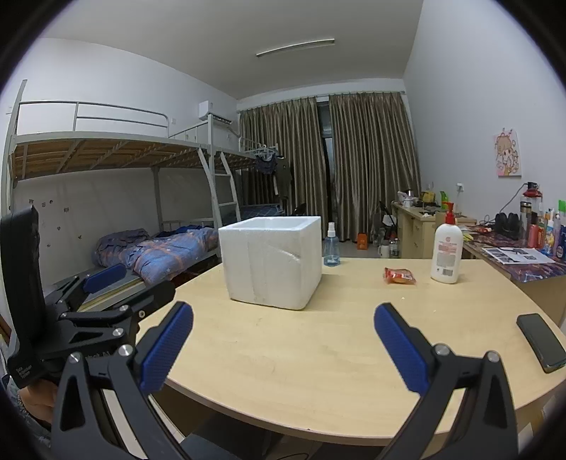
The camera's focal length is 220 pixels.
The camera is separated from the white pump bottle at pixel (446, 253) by 40.7 cm.
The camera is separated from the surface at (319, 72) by 289.2 cm.
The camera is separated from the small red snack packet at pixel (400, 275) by 46.0 cm.
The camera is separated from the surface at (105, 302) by 97.2 cm.
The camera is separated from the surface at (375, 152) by 320.3 cm.
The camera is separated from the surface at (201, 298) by 47.3 cm.
